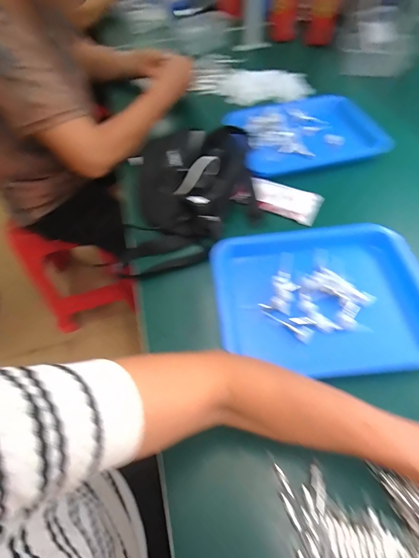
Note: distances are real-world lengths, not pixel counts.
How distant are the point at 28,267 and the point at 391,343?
4.825 ft

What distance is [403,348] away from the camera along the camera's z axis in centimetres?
38.7

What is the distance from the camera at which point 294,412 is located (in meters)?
0.273

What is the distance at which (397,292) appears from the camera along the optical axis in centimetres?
43.3

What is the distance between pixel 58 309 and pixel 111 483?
0.852 m

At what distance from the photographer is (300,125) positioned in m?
0.696

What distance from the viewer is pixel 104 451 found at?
0.623ft

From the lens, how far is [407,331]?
1.312ft

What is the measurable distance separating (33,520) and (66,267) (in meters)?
1.351

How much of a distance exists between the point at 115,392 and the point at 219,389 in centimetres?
8.8

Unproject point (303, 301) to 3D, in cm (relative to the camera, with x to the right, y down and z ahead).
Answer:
(13.1, 3.1, 44.0)

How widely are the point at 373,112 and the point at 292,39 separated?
0.374 metres

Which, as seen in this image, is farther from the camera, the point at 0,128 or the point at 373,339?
the point at 0,128

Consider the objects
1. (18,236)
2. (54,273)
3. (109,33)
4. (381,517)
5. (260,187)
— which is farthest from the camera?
(54,273)

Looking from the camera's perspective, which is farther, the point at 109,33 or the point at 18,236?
the point at 109,33

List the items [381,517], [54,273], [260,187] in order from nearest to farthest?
[381,517] < [260,187] < [54,273]

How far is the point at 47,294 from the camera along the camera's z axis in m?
1.518

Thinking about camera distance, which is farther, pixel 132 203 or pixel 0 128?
pixel 0 128

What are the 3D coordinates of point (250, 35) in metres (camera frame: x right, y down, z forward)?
(0.126, -0.749, 0.970)

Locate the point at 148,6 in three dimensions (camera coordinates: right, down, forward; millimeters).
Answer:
(-238, -1057, 1221)

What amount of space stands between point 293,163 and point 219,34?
0.810m

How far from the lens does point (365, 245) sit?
0.470 meters

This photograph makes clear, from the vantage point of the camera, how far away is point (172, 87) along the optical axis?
70.0 cm
